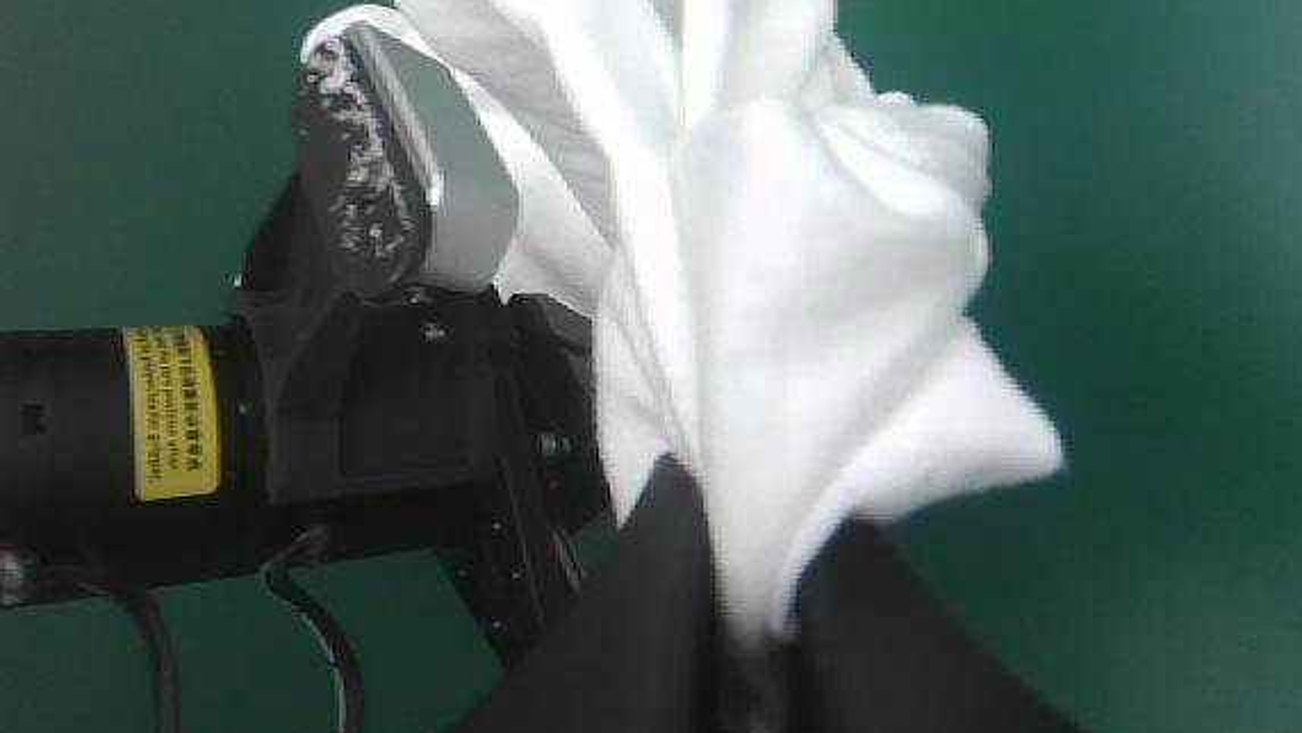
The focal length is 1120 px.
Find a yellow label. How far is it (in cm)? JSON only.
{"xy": [167, 408], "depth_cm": 24.1}
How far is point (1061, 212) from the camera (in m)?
0.297
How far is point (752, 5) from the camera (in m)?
0.110
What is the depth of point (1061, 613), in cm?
28.2
